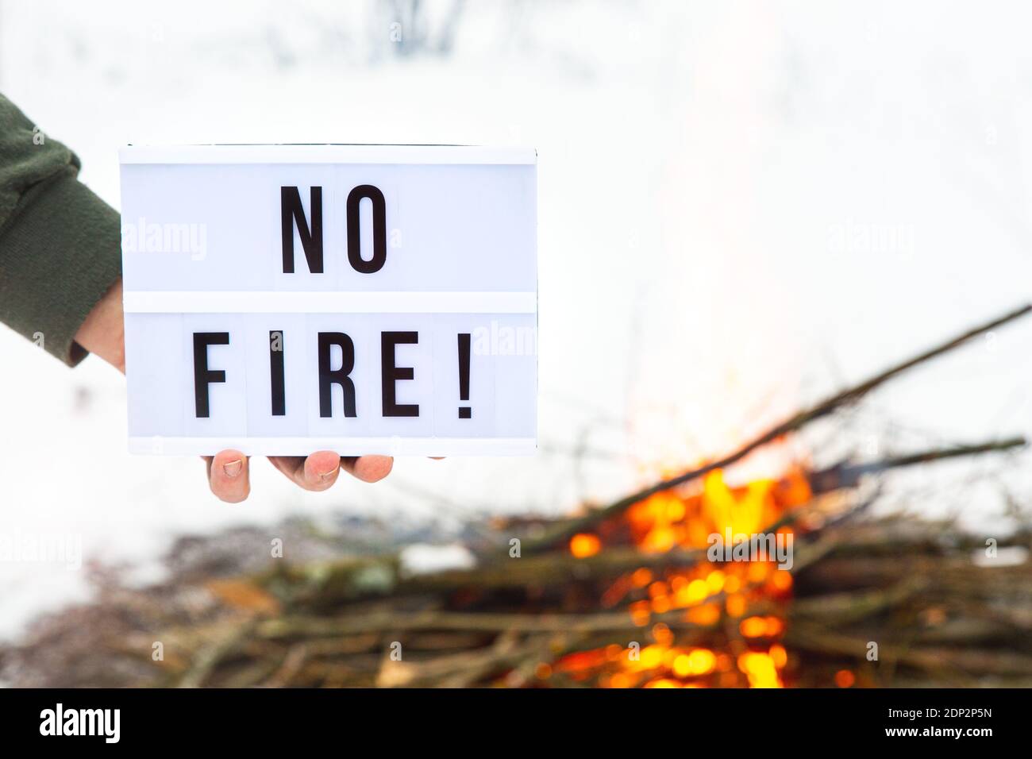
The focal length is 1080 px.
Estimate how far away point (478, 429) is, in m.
0.548
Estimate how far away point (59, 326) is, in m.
0.562
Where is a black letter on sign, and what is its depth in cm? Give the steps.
Location: (395, 373)
Edge pixels: (393, 333), (398, 415)
Apparent span = √((398 − 393)² + (415 − 333)²) = 82 px
Real span ≈ 4.2 cm
Distance = focal length × real span / apparent span = 1080 × 4.2 / 82 = 55.3 cm
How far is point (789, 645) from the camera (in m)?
0.819
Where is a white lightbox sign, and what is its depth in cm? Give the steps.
Location: (331, 299)
Edge pixels: (124, 290), (536, 306)
Apparent span = √((536 − 124)² + (306 − 290)²) = 412 px
Real span ≈ 20.8 cm
Distance = focal length × real span / apparent span = 1080 × 20.8 / 412 = 54.5 cm
